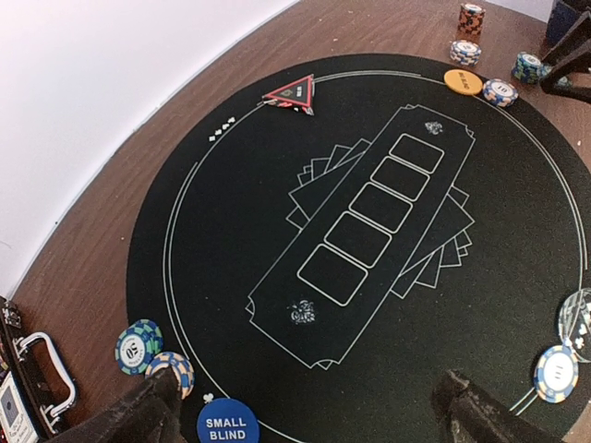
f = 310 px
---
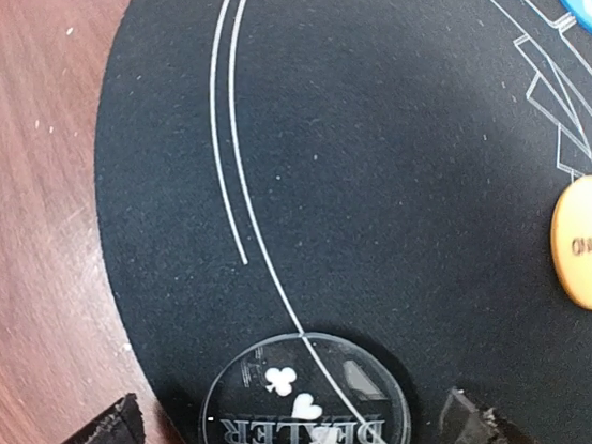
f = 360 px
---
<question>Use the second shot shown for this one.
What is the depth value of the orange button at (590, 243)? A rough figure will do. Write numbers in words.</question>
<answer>Ten centimetres.</answer>
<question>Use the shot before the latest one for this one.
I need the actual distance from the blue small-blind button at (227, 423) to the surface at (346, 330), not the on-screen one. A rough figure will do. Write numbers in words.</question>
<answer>Eleven centimetres.</answer>
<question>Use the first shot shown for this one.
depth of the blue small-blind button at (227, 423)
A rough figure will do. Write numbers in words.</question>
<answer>Nineteen centimetres.</answer>
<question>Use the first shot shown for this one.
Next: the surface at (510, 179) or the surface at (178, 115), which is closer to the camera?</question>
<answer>The surface at (510, 179).</answer>
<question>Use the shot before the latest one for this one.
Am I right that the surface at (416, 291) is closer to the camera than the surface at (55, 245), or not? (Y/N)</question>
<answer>Y.</answer>
